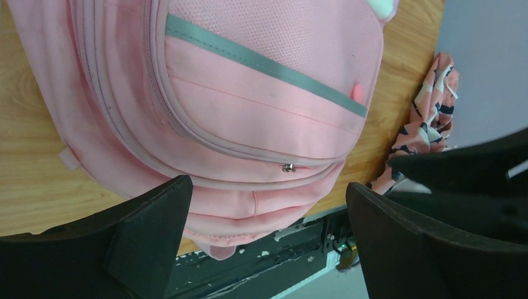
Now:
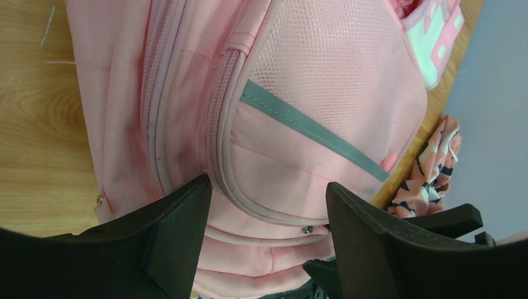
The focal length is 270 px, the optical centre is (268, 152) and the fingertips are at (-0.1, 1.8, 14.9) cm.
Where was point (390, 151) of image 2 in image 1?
[355, 82]
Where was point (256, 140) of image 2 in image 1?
[196, 73]
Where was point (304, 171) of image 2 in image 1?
[259, 103]
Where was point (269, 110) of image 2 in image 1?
[200, 42]
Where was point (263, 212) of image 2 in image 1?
[227, 145]
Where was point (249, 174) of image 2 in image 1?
[199, 106]
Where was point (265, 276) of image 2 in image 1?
[248, 218]
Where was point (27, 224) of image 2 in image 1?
[26, 190]
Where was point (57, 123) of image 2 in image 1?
[30, 98]
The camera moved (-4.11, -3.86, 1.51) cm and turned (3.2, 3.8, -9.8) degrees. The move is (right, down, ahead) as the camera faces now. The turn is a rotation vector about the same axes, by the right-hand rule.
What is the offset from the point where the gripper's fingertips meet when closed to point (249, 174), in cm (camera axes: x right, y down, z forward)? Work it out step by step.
Match in image 1: (199, 106)
Lens distortion: small
With the camera's turn undone = (199, 106) rotated by (-3.2, -3.8, 9.8) degrees = (188, 108)
Disparity in y = 108 - 174 = -66 px
Pixels from centre = 108 - 152 = -44 px
Depth = (focal length × move down - pixels from centre × move ahead) / disparity = (270 × (-3.86) - (-44) × 1.51) / (-66) = (-1042.2 - (-66.44)) / (-66) = -975.76 / (-66) = 14.8 cm
Right of the camera = (x - centre x) × depth / focal length = (249 - 268) × 14.8 / 270 = -1.0 cm
Down from the camera = (y - centre y) × depth / focal length = (174 - 152) × 14.8 / 270 = 1.2 cm
Offset = (right, down, depth) - fingertips = (-1.0, 1.2, 14.8) - (-0.1, 1.8, 14.9) = (-0.9, -0.6, -0.1) cm
If I closed now, would that point be between the fingertips? yes
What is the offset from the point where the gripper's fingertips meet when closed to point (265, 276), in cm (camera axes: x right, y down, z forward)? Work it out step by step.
Match in image 1: (248, 218)
Lens distortion: small
With the camera's turn undone = (248, 218) rotated by (-3.2, -3.8, 9.8) degrees = (217, 229)
Disparity in x = 217 - 265 = -48 px
Pixels from centre = 217 - 268 = -51 px
Depth = (focal length × move right - pixels from centre × move ahead) / disparity = (270 × (-4.11) - (-51) × 1.51) / (-48) = (-1109.7 - (-77.01)) / (-48) = -1032.69 / (-48) = 21.5 cm
Right of the camera = (x - centre x) × depth / focal length = (265 - 268) × 21.5 / 270 = -0.2 cm
Down from the camera = (y - centre y) × depth / focal length = (276 - 152) × 21.5 / 270 = 9.9 cm
Offset = (right, down, depth) - fingertips = (-0.2, 9.9, 21.5) - (-0.1, 1.8, 14.9) = (-0.1, 8.1, 6.6) cm
If I closed now, would that point be between the fingertips? no
